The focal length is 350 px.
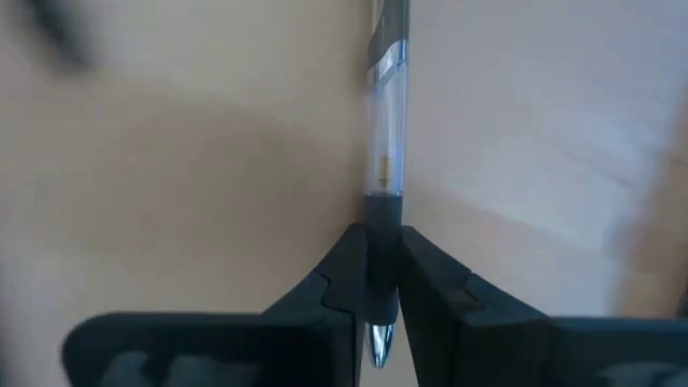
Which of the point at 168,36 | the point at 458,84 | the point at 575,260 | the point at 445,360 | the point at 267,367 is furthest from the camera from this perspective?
the point at 575,260

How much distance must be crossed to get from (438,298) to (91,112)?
92 millimetres

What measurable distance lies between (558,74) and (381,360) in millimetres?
112

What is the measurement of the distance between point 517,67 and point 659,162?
76 millimetres

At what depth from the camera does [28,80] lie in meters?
0.081

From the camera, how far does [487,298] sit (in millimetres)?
65

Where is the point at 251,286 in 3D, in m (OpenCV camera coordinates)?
(-0.027, 0.027, 0.101)

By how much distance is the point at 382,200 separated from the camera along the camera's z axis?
10.0 centimetres

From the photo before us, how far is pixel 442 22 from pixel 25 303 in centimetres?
13.8

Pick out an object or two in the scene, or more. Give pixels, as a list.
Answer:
- clear-barrelled pen [384,140]

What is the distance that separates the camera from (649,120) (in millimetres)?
131

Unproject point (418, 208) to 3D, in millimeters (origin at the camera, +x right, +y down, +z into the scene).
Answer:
(24, 4, 112)

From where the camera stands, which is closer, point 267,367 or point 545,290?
point 267,367

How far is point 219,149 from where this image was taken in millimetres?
94

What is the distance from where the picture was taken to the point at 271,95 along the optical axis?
9.6 centimetres

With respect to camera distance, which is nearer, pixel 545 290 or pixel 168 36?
pixel 168 36

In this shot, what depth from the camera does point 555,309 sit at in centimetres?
13.2

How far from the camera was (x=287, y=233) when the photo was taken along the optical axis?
0.102 metres
